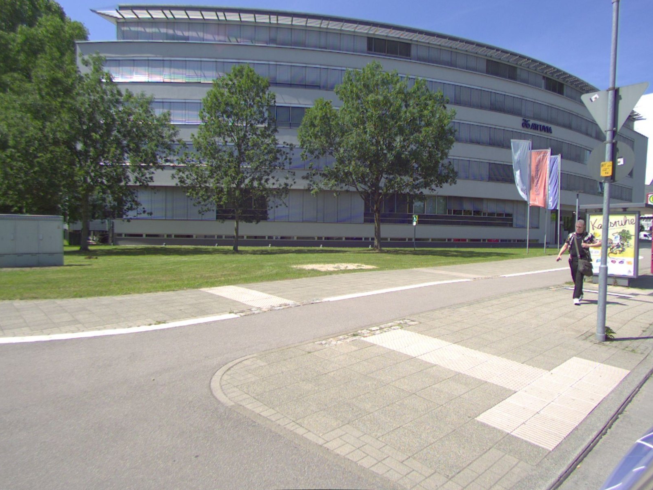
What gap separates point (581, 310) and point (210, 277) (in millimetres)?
8460

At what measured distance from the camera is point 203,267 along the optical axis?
1252cm

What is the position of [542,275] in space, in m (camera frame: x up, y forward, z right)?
(-0.99, 13.67, 7.26)

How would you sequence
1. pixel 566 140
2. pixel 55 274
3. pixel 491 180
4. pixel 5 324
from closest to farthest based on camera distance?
pixel 5 324, pixel 55 274, pixel 491 180, pixel 566 140

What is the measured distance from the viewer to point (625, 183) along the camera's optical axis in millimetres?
54900

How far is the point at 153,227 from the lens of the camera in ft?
110

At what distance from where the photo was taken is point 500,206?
132 feet

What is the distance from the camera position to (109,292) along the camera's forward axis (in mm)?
8474

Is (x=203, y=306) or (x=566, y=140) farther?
(x=566, y=140)

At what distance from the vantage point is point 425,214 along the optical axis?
37041mm

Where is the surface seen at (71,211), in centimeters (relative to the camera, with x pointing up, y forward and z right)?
(348, 4349, -2749)

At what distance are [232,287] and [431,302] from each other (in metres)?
4.44

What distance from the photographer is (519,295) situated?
360 inches

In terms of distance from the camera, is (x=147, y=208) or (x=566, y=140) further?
(x=566, y=140)

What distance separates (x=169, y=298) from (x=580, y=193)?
50.1 meters

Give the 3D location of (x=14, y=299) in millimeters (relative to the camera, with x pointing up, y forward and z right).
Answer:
(-985, 7538, -5828)

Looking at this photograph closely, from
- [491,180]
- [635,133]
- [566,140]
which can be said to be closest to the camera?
[491,180]

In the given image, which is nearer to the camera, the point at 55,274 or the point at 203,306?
the point at 203,306

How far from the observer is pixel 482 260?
19299 mm

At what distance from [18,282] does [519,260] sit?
19.5 meters

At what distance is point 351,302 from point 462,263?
10.6m

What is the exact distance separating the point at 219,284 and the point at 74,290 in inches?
118

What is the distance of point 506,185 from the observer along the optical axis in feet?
130
